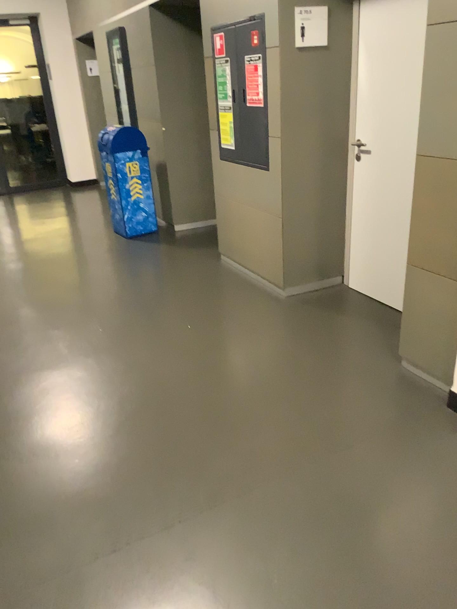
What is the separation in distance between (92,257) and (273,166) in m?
2.19

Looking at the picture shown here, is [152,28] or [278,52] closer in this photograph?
[278,52]

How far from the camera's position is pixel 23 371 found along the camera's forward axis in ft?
9.41

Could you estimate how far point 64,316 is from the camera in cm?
352

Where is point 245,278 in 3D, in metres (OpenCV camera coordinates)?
(0.14, -0.15, 3.94)

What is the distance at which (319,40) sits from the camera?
3008 mm

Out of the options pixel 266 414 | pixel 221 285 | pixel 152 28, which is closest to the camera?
pixel 266 414

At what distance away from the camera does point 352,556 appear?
1.63m

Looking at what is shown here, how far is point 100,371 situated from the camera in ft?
9.22

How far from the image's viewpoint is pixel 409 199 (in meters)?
2.79

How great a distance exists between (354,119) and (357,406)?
6.22ft

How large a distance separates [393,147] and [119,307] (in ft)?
6.85

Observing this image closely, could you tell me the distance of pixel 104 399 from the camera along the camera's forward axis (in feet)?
8.38

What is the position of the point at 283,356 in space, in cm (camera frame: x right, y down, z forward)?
(31, 33, 281)

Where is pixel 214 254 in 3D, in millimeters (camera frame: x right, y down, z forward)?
(-120, -393, 4570)

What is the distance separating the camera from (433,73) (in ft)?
6.63

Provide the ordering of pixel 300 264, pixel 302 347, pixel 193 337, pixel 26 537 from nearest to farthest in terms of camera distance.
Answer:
pixel 26 537 → pixel 302 347 → pixel 193 337 → pixel 300 264

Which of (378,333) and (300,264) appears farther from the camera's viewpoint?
(300,264)

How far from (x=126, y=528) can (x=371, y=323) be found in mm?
1929

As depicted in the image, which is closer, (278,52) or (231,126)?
(278,52)

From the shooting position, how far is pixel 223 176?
12.9 ft

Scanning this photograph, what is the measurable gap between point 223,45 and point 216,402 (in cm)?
243

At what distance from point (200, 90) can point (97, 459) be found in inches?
156
